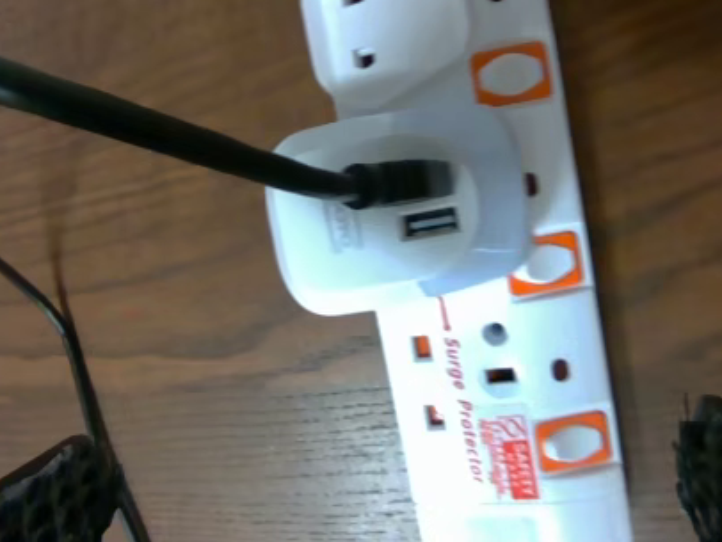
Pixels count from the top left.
- How far forward must the end effector still travel before its fingertips draw even with the socket near 495,381? (Unit: millimetres) Answer in a sentence.
- The along-axis distance from the fingertips to the socket near 495,381 works out to 72 mm.
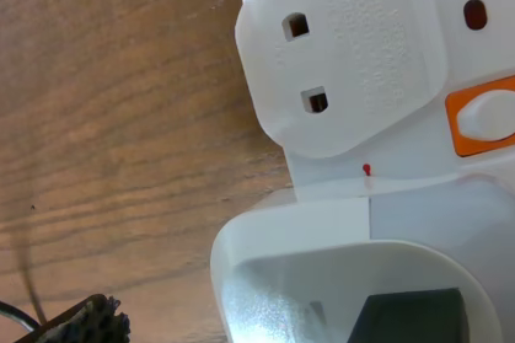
- How far forward must the end effector still travel before its fingertips draw even with the orange switch near 492,117? (Unit: millimetres) Answer in a sentence.
- The along-axis distance from the fingertips to the orange switch near 492,117 works out to 18 mm.
